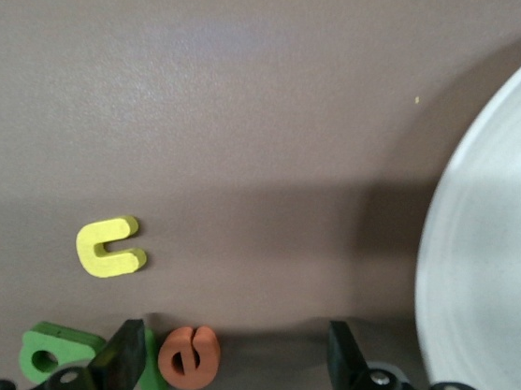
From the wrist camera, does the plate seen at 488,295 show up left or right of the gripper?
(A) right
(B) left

A

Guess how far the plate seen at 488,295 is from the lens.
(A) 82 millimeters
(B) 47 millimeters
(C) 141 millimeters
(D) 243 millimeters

C

